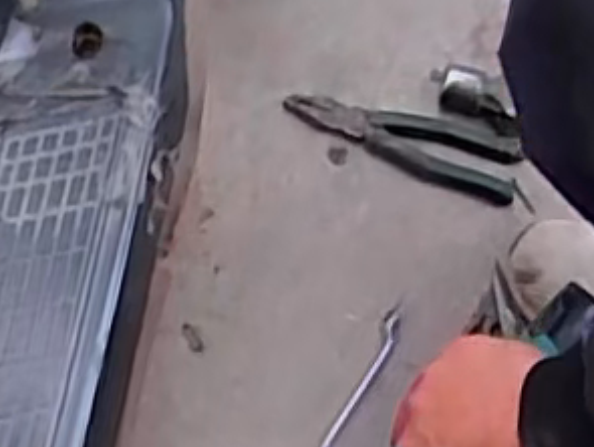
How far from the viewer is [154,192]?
0.54m

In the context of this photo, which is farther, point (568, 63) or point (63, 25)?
point (63, 25)

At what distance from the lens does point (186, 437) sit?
0.79 metres

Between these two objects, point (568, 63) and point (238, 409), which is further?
point (238, 409)

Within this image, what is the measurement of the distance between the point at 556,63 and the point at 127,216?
202mm

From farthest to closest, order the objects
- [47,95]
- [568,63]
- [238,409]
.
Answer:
1. [238,409]
2. [47,95]
3. [568,63]

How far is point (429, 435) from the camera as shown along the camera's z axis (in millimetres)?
563

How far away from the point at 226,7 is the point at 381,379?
1.077ft

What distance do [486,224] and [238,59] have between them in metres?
0.23

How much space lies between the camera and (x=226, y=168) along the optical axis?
859 millimetres

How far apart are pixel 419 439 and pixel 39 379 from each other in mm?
194

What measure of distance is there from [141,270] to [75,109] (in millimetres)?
82

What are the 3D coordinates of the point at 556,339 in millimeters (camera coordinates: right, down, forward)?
(139, 62, 599)

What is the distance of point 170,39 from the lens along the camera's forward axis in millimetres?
540

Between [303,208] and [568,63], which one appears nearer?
[568,63]

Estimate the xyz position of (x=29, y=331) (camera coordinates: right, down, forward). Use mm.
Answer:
(-118, 48, 501)

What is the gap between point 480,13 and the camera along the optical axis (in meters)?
0.92

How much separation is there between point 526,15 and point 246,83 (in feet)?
1.42

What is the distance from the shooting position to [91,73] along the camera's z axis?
0.54 metres

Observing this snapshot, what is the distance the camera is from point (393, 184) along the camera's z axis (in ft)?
2.83

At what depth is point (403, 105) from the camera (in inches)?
34.55

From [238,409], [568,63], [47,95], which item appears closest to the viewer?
[568,63]

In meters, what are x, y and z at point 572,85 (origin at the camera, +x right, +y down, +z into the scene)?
(0.119, -0.059, 0.485)
